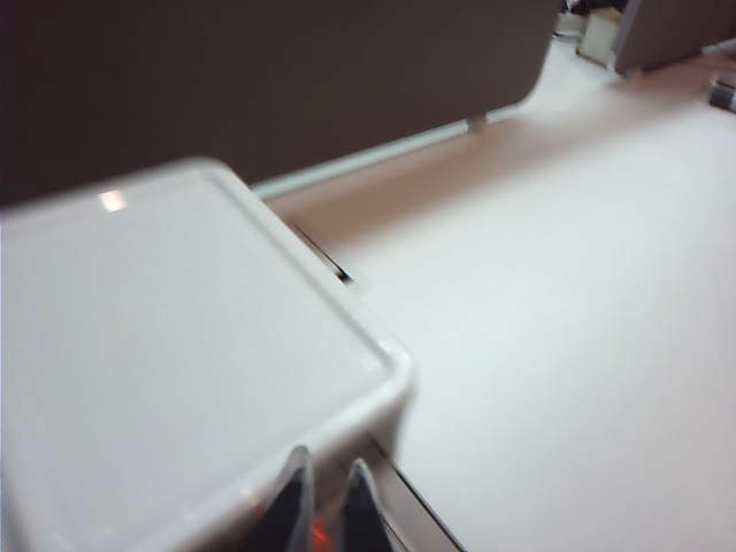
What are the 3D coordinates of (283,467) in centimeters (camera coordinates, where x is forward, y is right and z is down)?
(15.8, -2.9, 5.7)

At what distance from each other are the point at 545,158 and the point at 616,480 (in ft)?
1.367

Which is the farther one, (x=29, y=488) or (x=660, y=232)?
(x=660, y=232)

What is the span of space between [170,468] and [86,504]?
2.3cm

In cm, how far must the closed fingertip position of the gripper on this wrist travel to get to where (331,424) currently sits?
7.6

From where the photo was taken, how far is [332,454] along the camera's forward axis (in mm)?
169

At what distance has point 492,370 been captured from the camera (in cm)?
39.5

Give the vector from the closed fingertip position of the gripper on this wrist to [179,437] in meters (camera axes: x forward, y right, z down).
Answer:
(0.066, -0.052, 0.011)

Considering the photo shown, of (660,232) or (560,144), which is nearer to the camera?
(660,232)

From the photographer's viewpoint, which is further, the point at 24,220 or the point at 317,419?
the point at 24,220

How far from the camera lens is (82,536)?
0.139 m

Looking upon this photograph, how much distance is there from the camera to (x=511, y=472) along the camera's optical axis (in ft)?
1.105

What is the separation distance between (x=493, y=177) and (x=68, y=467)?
52.9cm

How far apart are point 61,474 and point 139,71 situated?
290 millimetres

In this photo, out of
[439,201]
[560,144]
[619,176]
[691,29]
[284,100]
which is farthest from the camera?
[691,29]

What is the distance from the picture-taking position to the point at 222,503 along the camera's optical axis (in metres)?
0.149

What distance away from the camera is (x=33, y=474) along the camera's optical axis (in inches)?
5.83

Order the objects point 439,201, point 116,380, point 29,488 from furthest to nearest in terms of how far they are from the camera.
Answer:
point 439,201, point 116,380, point 29,488

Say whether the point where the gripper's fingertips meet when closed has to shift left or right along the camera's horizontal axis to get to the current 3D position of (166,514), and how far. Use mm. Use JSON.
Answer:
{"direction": "left", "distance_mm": 49}

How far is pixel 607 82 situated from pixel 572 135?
231 millimetres

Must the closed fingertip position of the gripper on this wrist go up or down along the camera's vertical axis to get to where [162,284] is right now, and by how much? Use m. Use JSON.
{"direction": "up", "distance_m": 0.035}

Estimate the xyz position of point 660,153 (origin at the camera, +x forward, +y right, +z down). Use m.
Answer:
(0.687, 0.370, -0.162)

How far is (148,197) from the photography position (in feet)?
0.796

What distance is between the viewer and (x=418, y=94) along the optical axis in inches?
21.76

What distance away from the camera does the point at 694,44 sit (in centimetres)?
95.2

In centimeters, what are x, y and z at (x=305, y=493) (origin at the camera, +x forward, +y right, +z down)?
(9.1, -1.3, 3.7)

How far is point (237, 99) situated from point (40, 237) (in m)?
0.237
